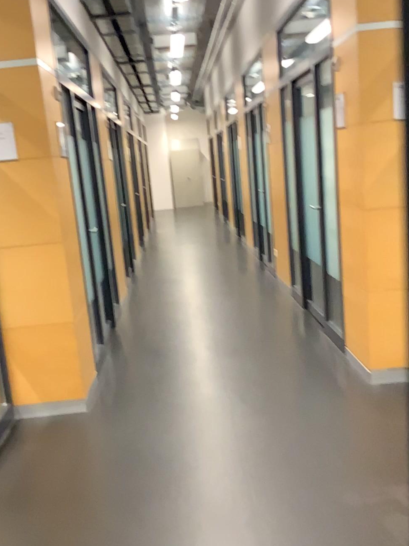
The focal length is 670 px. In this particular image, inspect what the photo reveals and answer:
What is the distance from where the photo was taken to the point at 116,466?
3.34 m

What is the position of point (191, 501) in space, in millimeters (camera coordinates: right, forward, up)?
(-57, 2927, -1016)

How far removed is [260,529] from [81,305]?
1901mm

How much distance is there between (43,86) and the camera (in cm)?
390

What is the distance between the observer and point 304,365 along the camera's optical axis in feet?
15.5

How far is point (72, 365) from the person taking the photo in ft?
13.4

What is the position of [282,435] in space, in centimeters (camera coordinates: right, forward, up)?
(42, 358, -88)

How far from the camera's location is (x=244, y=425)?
12.3ft

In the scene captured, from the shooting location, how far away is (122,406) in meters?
4.23

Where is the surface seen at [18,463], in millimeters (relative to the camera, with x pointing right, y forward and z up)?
(-984, 3463, -1008)

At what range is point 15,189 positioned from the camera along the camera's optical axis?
3889mm

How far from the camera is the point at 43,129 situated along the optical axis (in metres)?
3.89

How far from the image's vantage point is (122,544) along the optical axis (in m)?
2.61
